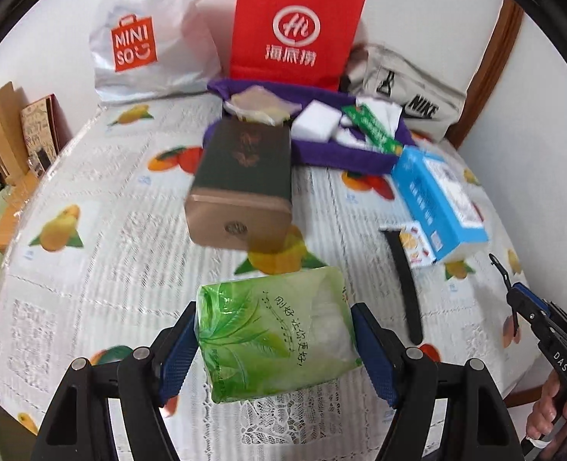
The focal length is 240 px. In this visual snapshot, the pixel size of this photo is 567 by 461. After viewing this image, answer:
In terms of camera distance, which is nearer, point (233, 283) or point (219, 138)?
point (233, 283)

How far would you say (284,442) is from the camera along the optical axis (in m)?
0.120

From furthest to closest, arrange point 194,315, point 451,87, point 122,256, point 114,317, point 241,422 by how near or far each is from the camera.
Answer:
point 451,87 > point 122,256 > point 114,317 > point 241,422 > point 194,315

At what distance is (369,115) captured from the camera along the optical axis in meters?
0.368

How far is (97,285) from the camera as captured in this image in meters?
0.156

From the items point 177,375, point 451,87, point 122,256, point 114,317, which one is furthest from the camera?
point 451,87

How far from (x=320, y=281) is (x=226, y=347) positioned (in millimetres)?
54

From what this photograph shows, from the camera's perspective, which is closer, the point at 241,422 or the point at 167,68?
the point at 241,422

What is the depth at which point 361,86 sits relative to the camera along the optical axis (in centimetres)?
43.9

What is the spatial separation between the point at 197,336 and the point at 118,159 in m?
0.276

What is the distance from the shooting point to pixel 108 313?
146 mm

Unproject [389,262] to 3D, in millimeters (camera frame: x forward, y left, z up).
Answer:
(236, -115, -33)

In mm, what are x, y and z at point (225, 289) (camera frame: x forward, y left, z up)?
(101, 26, -26)

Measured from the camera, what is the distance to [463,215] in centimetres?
22.9

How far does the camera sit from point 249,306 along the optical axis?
0.320 feet

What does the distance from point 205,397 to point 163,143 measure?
0.987 feet

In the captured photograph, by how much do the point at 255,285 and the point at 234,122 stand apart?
0.182 m

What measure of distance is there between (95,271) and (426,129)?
68.1 cm

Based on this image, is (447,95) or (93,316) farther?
(447,95)

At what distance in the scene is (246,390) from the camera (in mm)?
81

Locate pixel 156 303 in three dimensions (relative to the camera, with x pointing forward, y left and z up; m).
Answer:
(0.163, 0.102, -0.057)

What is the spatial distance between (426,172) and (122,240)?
1.174 feet

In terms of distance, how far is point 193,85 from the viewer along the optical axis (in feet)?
1.152
